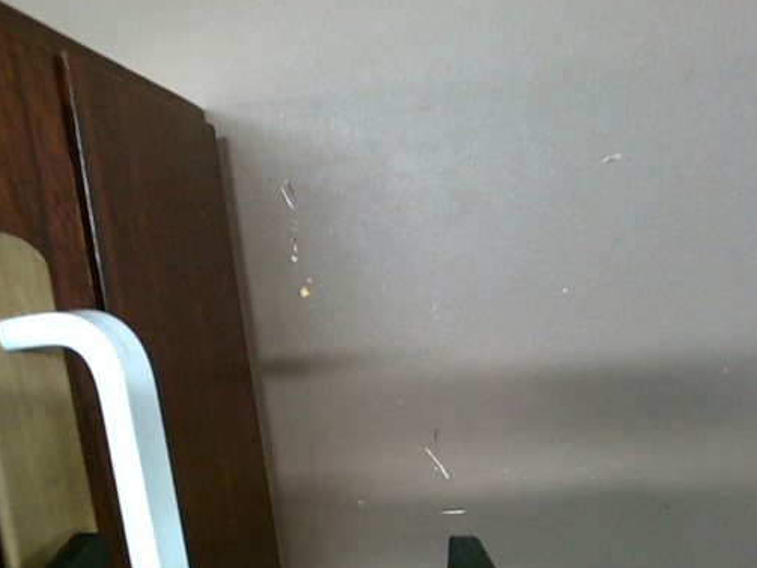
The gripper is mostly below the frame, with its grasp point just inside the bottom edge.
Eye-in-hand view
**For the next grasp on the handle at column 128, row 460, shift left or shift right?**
left

